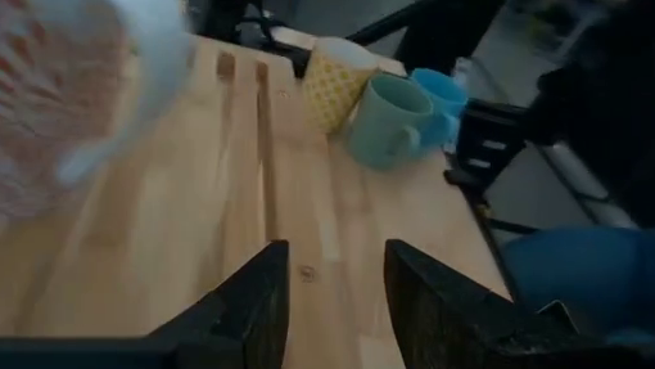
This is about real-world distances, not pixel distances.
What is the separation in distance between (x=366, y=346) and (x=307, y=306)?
214 mm

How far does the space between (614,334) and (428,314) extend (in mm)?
858

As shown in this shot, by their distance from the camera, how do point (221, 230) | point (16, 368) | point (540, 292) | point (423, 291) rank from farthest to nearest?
point (540, 292) → point (221, 230) → point (423, 291) → point (16, 368)

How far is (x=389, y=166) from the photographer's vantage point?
0.549m

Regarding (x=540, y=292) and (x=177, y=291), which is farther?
(x=540, y=292)

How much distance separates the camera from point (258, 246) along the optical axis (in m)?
0.177

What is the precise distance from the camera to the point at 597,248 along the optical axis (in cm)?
79.5

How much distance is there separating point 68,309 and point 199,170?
84 millimetres

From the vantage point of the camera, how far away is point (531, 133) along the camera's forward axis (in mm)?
810

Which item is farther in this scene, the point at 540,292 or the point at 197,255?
the point at 540,292

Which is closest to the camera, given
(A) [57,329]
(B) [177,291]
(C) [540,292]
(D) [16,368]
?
(D) [16,368]

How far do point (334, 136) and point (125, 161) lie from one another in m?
0.408

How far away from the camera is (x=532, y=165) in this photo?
2.993 metres

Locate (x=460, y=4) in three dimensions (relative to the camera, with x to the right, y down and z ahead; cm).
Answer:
(19.6, -26.7, 62.7)

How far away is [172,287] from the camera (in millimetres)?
149

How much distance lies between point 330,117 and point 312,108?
27mm

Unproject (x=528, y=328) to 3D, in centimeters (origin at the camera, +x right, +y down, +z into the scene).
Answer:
(3.0, 2.1, 6.3)

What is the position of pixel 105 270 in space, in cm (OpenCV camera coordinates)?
(-8.0, 3.1, 14.4)

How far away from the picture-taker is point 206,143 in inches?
8.34

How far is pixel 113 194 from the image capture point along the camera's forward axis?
6.61 inches

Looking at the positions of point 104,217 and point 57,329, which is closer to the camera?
point 57,329

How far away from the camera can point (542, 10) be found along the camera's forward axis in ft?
12.692
